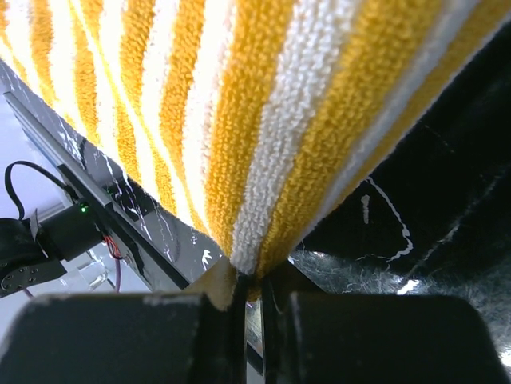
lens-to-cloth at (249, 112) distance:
7.0 cm
